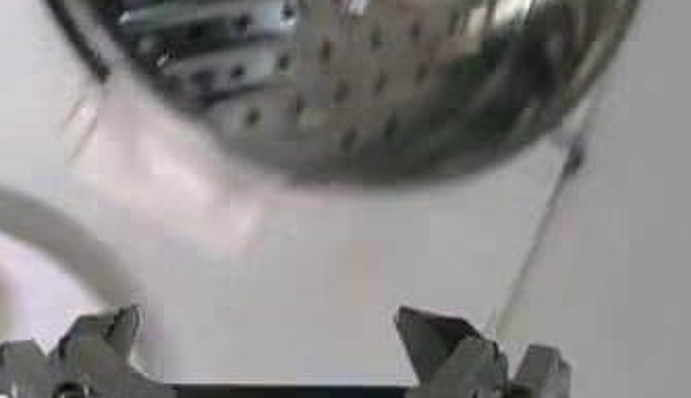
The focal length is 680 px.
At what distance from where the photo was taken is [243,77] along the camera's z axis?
1.100ft

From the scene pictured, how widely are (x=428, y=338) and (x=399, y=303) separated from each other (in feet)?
1.055

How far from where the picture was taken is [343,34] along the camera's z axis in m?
0.356

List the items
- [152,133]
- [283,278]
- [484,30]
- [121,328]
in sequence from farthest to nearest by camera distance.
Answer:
[283,278] > [152,133] > [484,30] > [121,328]

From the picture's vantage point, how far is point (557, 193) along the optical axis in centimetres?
58.3

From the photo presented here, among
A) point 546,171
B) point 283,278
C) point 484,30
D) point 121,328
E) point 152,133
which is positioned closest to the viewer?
point 121,328

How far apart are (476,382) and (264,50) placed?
0.216 meters

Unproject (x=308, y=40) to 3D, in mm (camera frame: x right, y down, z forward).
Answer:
(-20, -82, 348)

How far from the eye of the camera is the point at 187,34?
321 mm

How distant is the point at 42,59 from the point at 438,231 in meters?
0.316

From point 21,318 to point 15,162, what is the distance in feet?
0.327

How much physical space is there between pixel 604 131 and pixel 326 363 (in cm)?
29.9

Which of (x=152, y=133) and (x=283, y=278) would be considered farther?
(x=283, y=278)

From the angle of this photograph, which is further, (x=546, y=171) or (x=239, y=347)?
(x=546, y=171)

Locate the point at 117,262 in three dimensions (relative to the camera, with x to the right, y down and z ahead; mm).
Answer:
(-152, 42, 439)

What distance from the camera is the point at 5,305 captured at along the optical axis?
0.405 m

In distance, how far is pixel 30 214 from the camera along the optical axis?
16.37 inches

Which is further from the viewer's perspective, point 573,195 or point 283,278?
point 573,195

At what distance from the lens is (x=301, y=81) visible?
0.349 m

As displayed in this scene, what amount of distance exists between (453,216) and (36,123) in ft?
1.037

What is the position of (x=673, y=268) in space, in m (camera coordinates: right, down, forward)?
(0.266, 0.056, 0.610)

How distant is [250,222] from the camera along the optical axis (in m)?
0.478

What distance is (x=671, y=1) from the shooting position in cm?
59.3
